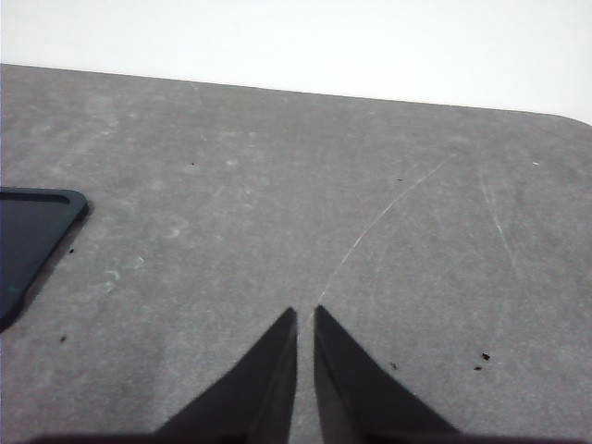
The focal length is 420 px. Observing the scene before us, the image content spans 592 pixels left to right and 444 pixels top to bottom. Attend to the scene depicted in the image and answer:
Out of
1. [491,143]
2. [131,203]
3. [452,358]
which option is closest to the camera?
[452,358]

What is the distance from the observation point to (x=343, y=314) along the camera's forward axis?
0.287 m

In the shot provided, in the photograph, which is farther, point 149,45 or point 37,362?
point 149,45

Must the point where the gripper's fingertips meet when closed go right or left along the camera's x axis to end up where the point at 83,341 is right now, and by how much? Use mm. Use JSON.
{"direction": "left", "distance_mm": 131}

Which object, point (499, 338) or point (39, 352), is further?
point (499, 338)

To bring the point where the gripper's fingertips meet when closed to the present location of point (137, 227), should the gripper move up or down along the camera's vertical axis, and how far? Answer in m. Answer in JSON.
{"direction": "up", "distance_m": 0.024}

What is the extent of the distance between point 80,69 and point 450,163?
58.0cm

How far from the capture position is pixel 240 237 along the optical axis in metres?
0.347

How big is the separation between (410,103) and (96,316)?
1.944 ft

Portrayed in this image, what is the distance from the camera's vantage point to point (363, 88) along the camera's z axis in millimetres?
692

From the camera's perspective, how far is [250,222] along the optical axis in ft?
1.201

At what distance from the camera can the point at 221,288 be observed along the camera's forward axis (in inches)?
11.65

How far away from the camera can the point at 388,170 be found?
479 millimetres

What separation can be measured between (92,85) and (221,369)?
531 mm

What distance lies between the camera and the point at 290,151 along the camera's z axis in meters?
0.496

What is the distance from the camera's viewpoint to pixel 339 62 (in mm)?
668

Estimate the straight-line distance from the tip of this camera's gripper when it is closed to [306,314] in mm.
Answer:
164

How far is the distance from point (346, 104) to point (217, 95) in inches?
7.89

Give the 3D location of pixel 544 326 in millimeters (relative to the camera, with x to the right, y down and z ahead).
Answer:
(170, 75, 297)

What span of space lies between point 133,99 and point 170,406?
480mm

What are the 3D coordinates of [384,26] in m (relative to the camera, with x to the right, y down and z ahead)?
(0.124, -0.298, 0.641)

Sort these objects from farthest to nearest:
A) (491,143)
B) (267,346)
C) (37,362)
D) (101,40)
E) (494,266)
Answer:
(101,40), (491,143), (494,266), (37,362), (267,346)

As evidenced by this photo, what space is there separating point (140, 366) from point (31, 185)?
23.7 centimetres

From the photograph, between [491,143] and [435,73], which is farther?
[435,73]

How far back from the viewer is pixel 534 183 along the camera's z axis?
0.490 meters

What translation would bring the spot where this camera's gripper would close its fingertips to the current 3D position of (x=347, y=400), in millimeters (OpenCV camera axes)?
(7, 3, -49)

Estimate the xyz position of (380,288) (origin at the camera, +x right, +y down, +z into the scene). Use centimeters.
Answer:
(5.8, 5.0, 31.2)
